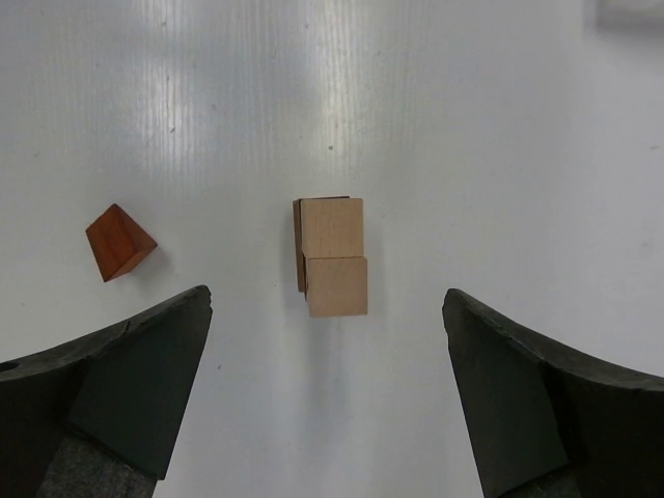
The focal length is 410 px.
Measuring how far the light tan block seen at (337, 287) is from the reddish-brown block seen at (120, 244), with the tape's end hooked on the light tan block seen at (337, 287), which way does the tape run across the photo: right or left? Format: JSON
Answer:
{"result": "left"}
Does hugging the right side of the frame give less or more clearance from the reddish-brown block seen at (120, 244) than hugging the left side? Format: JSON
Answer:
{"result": "more"}
